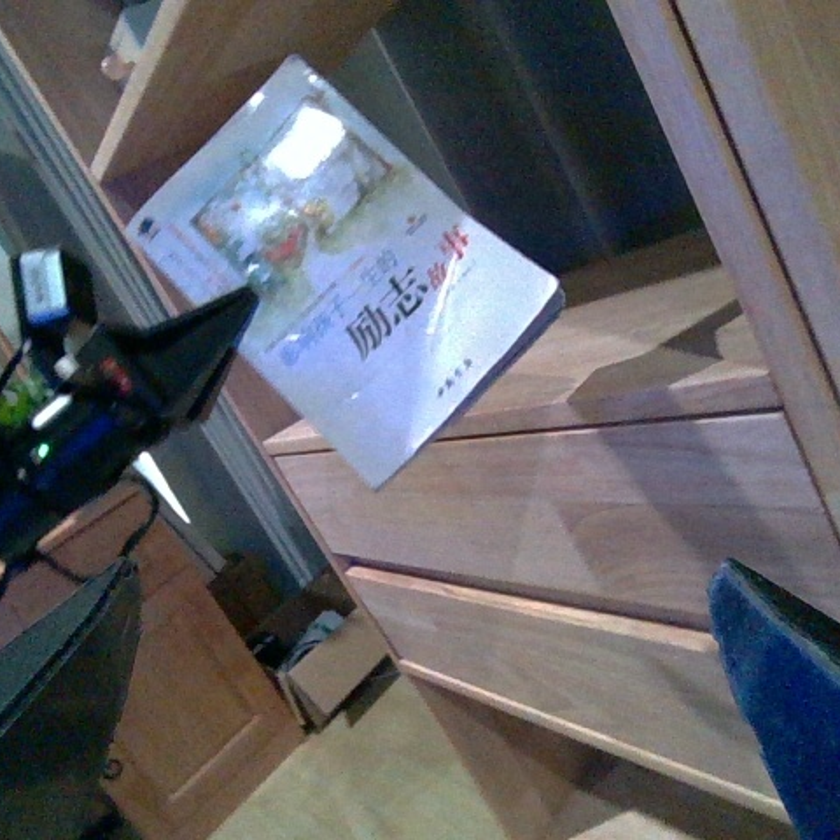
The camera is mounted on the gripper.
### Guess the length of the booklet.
About 8.1 inches.

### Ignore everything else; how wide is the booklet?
About 5.4 inches.

